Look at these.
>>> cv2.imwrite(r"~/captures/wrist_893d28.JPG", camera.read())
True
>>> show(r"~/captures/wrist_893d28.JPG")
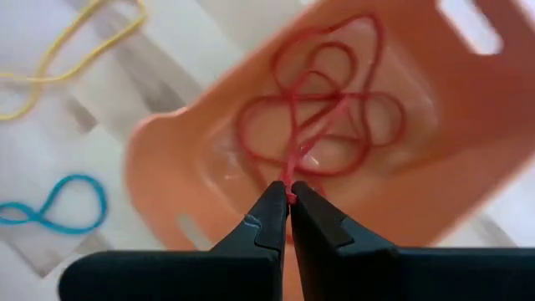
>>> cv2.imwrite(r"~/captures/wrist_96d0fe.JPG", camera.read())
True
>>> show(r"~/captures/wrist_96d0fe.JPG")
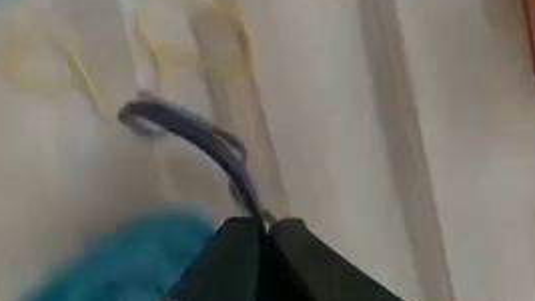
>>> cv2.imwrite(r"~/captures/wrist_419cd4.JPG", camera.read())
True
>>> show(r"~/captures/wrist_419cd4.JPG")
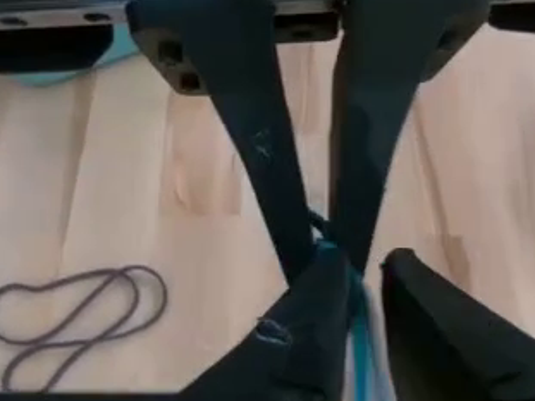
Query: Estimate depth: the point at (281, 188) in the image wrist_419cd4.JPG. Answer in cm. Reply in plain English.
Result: The distance between the lens and the point at (281, 188) in the image wrist_419cd4.JPG is 12.2 centimetres.
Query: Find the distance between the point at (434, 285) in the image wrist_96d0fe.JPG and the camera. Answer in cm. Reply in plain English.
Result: The distance from the camera to the point at (434, 285) in the image wrist_96d0fe.JPG is 33.5 centimetres.
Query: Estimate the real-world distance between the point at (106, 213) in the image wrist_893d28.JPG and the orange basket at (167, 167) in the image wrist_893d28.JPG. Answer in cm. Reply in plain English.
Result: The point at (106, 213) in the image wrist_893d28.JPG and the orange basket at (167, 167) in the image wrist_893d28.JPG sit about 6.2 centimetres from each other.
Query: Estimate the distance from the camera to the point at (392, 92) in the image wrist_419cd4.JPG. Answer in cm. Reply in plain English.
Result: The depth of the point at (392, 92) in the image wrist_419cd4.JPG is 11.8 centimetres.
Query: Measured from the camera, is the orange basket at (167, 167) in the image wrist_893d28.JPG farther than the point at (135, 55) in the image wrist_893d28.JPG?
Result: Nope
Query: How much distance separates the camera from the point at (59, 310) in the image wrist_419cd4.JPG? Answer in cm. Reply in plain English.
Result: The camera is separated from the point at (59, 310) in the image wrist_419cd4.JPG by 26.9 centimetres.
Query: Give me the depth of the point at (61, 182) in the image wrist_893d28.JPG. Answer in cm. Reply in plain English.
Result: The distance between the lens and the point at (61, 182) in the image wrist_893d28.JPG is 15.6 centimetres.
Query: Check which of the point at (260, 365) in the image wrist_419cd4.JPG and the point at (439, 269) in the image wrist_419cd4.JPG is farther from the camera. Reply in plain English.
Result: Checking the point at (260, 365) in the image wrist_419cd4.JPG against the point at (439, 269) in the image wrist_419cd4.JPG, the farther from the camera turns out to be the point at (439, 269) in the image wrist_419cd4.JPG.
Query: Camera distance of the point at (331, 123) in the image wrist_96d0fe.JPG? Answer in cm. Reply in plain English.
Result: The distance from the camera to the point at (331, 123) in the image wrist_96d0fe.JPG is 32.5 centimetres.
